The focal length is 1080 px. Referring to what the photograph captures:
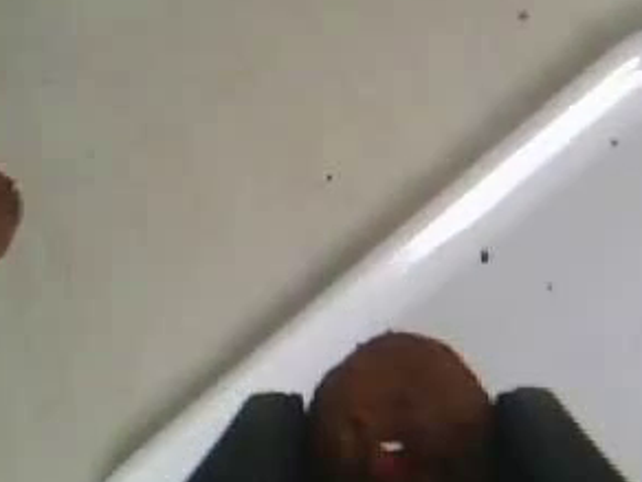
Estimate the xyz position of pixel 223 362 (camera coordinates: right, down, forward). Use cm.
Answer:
(-3.2, 3.9, 35.9)

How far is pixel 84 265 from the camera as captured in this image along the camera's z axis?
0.416 meters

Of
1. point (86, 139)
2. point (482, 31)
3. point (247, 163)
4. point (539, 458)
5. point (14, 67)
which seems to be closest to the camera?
point (539, 458)

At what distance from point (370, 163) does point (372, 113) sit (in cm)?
1.8

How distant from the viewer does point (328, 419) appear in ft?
0.369

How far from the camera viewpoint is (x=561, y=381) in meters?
0.284

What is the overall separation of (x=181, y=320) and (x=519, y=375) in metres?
0.132

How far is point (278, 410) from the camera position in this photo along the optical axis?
0.365 feet

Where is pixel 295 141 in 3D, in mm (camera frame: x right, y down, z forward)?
(-9, -34, 371)

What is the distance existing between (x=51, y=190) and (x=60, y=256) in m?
0.032

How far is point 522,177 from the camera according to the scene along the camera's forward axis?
0.307 m

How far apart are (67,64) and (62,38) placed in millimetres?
15

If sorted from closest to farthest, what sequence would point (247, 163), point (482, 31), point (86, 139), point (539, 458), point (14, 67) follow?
point (539, 458)
point (482, 31)
point (247, 163)
point (86, 139)
point (14, 67)

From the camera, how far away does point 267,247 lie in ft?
1.192

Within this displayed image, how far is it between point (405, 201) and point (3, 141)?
0.215 m

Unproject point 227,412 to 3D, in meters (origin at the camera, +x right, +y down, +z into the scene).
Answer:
(-0.029, 0.053, 0.343)

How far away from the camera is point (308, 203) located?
1.176 feet

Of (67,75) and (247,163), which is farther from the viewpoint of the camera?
(67,75)

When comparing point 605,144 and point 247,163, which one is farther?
point 247,163

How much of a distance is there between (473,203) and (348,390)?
0.204 metres

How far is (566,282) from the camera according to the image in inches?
11.50

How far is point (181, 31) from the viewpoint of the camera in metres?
0.427
